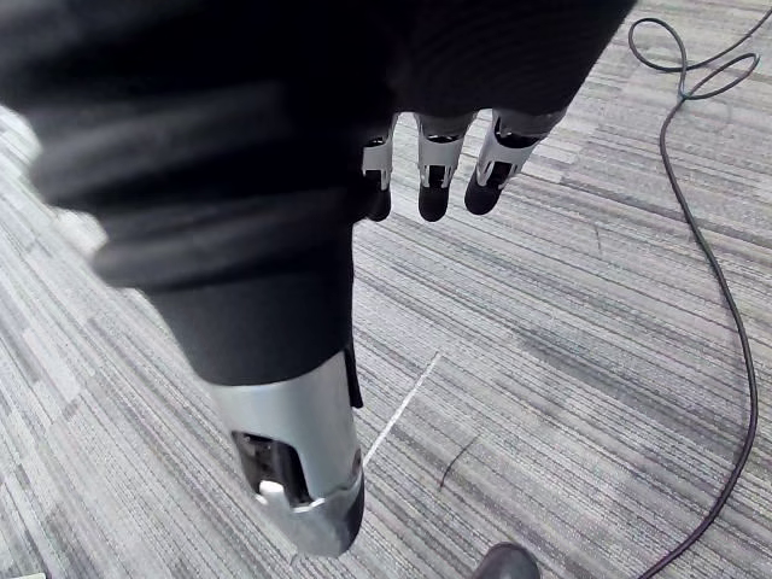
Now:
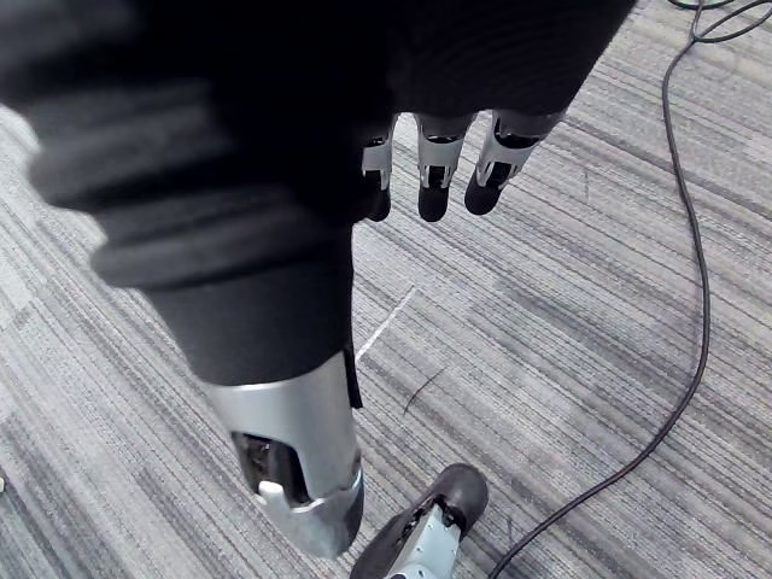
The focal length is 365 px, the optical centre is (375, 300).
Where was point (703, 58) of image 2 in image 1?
[696, 113]
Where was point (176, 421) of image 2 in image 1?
[211, 507]
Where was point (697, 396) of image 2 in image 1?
[755, 450]
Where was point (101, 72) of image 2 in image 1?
on the gripper
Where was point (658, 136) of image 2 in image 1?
[663, 189]
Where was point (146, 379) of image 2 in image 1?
[183, 464]
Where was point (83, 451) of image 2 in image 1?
[122, 542]
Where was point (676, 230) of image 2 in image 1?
[699, 277]
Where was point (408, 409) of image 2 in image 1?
[444, 483]
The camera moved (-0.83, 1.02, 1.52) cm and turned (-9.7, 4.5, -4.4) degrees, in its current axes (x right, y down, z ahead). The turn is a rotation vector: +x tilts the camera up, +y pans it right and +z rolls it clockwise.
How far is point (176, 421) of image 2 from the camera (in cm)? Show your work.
Match in image 1: (211, 507)
Lens distortion: small
Without the rotation = (211, 507) rotated by (9.7, -4.5, 4.4) degrees = (176, 425)
Parallax in y = 425 − 421 = 4 px, too small to triangulate
Depth ≈ 50.2 cm
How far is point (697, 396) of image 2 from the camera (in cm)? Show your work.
Match in image 1: (755, 450)
Lens distortion: too large to triangulate
Depth ≈ 40.7 cm
